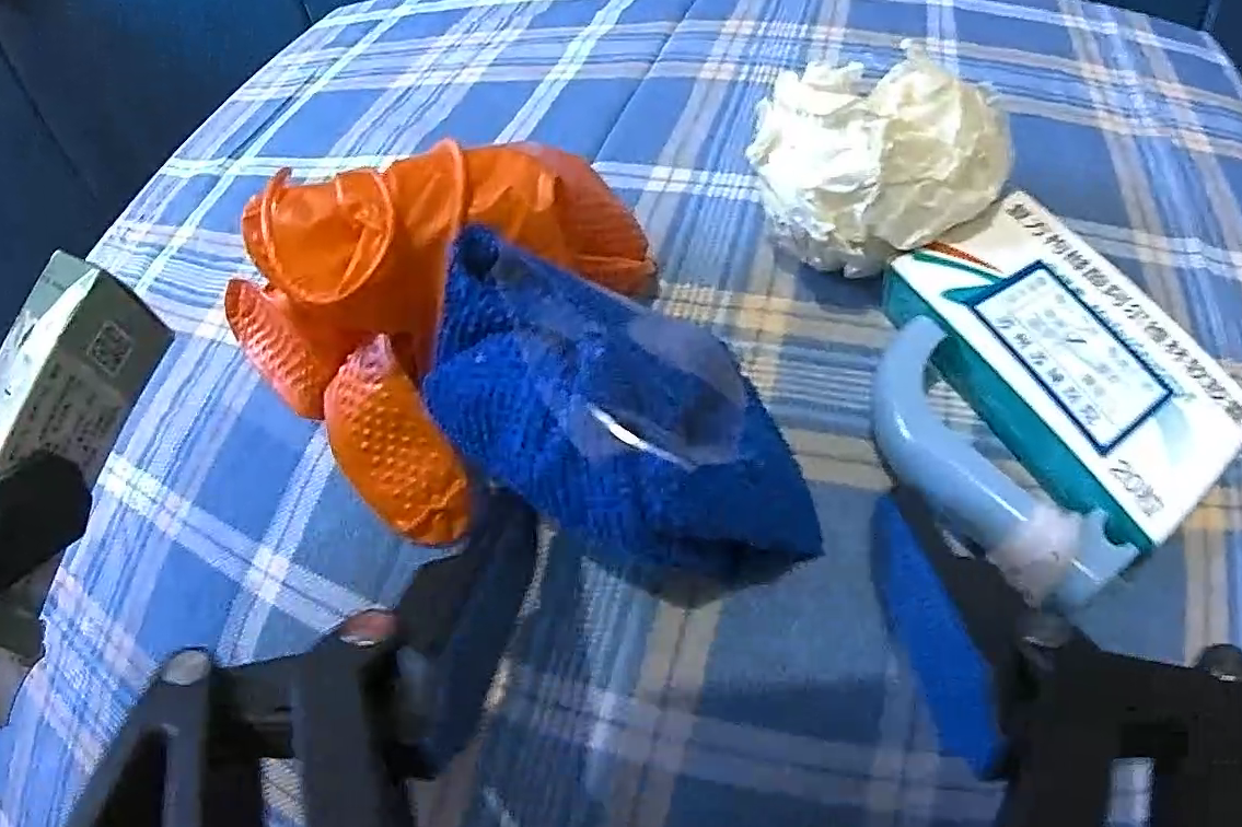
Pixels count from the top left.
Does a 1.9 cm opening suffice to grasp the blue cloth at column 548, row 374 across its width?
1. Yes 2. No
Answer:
2. No
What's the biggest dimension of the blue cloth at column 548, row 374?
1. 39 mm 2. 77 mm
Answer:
2. 77 mm
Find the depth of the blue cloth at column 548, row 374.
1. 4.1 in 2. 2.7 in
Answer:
1. 4.1 in
